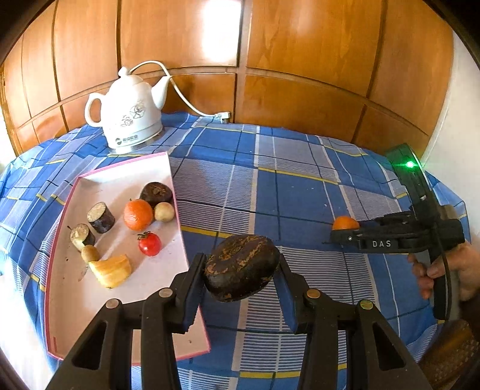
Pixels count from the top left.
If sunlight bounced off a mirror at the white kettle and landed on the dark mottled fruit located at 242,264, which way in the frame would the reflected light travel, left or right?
Right
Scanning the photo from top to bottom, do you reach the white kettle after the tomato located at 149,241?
No
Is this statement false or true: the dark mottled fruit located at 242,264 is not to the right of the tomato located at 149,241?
False
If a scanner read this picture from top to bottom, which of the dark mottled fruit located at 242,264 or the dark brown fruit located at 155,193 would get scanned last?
The dark mottled fruit
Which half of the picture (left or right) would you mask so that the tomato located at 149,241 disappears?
Left
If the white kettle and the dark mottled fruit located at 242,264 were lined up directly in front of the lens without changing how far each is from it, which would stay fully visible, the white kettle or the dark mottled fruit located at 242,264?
The dark mottled fruit
